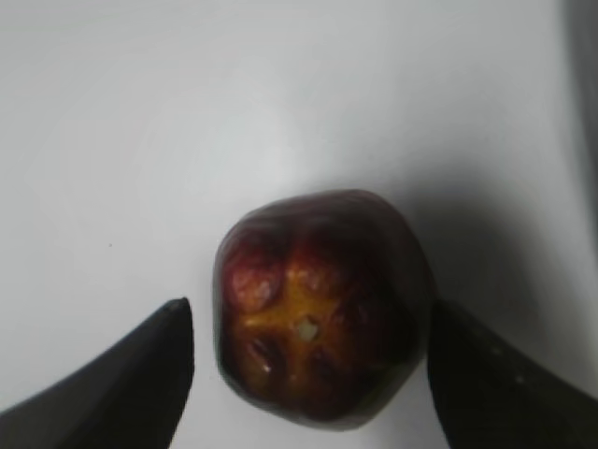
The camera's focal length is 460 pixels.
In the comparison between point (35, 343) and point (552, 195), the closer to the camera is point (552, 195).
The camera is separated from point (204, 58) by 18 cm.
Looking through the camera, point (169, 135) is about 19 cm away.
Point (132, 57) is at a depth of 19 cm.
